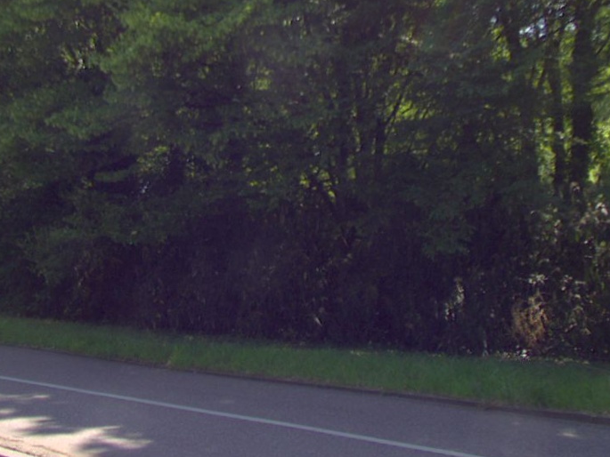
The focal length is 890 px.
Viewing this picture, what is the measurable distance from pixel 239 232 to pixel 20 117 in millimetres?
6949

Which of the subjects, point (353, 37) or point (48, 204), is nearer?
point (353, 37)

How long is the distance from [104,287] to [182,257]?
6.88 ft

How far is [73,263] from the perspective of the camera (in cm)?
2100

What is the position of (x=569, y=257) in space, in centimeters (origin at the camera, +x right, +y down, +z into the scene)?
(485, 53, 1714)

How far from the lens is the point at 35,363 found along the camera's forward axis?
38.6ft

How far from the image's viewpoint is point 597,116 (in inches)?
816

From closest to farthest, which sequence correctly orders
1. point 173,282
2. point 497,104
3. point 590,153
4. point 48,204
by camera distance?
point 497,104
point 173,282
point 590,153
point 48,204

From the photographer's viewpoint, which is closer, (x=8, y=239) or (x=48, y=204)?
(x=8, y=239)

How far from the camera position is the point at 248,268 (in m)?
18.7

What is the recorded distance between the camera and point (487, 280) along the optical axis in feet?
51.6

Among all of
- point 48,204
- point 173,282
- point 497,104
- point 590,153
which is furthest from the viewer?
point 48,204

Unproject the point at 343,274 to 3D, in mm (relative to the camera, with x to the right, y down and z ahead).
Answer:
(743, 908, 18172)

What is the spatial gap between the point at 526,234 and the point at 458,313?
2736 mm

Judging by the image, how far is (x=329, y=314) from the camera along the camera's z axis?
17.0 metres

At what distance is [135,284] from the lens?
813 inches

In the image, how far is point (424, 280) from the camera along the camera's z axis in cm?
1719

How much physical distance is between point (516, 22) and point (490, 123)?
3.52 meters

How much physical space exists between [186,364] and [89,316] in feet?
33.3

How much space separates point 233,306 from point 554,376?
9.66m

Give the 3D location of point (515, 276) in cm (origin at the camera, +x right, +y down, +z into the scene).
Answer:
(372, 83, 1645)

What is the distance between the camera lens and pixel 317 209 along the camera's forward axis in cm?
2153

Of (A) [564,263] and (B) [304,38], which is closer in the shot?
(B) [304,38]
